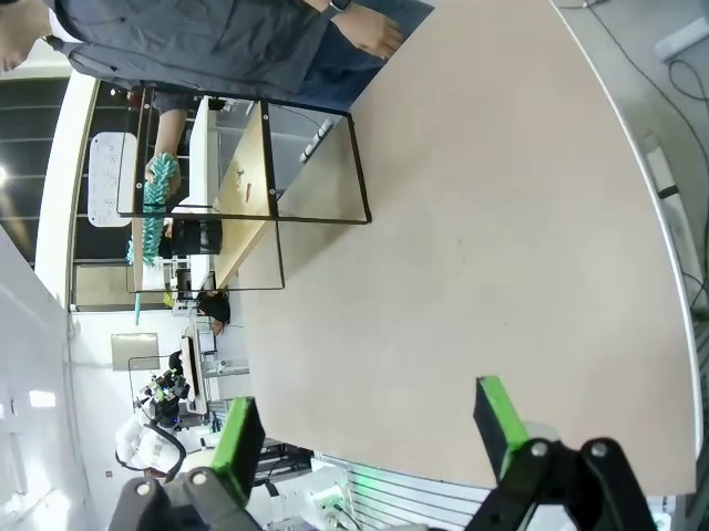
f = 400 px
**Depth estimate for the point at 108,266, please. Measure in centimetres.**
401.0

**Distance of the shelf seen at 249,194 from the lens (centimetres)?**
55.2

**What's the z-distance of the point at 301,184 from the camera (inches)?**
32.7

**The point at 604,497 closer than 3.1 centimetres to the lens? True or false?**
false

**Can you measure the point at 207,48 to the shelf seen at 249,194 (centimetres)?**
27.2

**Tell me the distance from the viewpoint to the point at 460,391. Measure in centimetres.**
45.5

